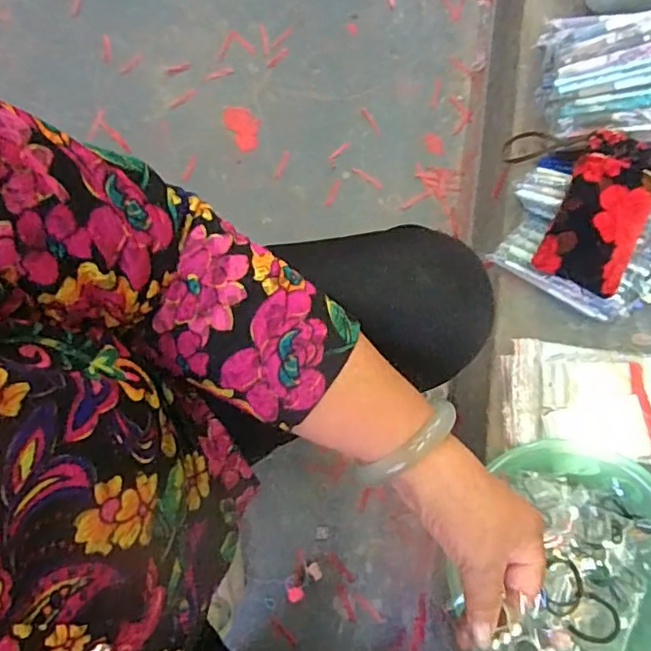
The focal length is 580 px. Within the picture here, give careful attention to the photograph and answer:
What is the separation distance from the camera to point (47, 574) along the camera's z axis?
0.242m

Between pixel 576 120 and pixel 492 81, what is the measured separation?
0.313 meters

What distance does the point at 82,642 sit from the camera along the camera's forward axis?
24.6cm

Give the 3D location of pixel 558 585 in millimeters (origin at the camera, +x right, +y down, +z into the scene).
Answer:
(230, 255, 585)

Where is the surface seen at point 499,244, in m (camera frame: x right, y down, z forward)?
(0.207, -0.098, 0.685)

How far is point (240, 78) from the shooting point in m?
0.992

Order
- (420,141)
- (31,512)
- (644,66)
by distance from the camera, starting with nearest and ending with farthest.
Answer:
1. (31,512)
2. (644,66)
3. (420,141)

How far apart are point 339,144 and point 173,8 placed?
422 mm

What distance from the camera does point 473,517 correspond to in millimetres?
344

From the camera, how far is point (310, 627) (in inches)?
30.98

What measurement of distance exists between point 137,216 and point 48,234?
60mm

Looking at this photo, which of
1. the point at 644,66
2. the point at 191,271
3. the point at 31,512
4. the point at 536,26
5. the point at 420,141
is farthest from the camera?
the point at 420,141

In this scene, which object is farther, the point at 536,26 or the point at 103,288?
the point at 536,26

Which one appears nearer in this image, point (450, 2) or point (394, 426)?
point (394, 426)

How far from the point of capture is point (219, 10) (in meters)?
1.028

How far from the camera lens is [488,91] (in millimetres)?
954

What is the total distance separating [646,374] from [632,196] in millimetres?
204

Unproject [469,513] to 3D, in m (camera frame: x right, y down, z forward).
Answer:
(0.084, 0.109, 0.345)

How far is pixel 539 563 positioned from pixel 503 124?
610 millimetres

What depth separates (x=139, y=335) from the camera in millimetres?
364

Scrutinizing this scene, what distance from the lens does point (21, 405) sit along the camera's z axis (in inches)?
9.13

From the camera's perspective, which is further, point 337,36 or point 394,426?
point 337,36

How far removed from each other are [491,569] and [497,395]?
34.7 centimetres
